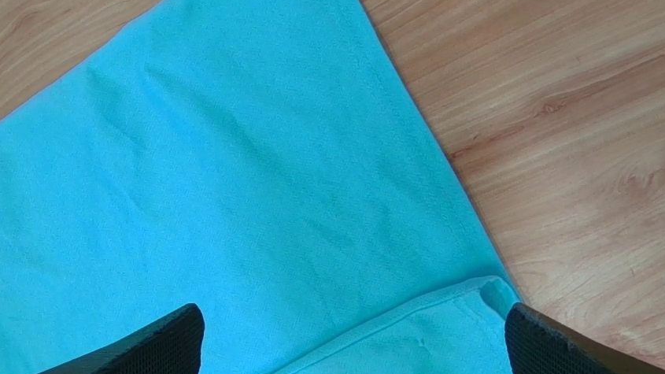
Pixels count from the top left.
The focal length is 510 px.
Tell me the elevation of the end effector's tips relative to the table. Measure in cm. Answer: I'd estimate 14.4 cm.
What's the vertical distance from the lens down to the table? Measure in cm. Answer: The camera is at 28.6 cm.
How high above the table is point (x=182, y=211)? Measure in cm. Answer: Its height is 0.0 cm.
